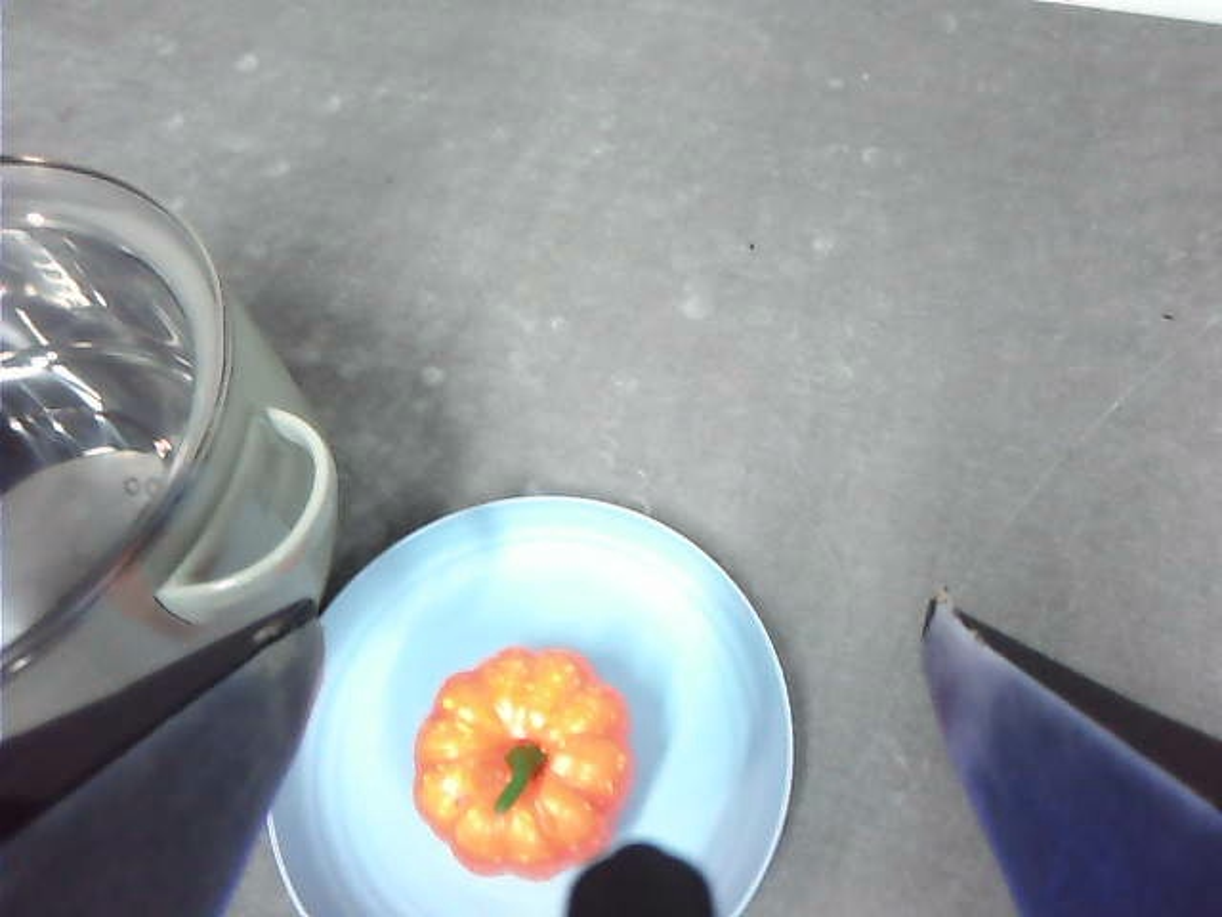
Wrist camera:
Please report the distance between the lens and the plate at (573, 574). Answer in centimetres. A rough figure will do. Close to 39 cm.
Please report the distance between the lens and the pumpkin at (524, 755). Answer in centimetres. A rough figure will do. Close to 29 cm.
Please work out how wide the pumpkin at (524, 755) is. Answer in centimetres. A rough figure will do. The pumpkin at (524, 755): about 7 cm.
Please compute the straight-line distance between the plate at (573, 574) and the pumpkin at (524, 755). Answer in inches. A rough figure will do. 4 in
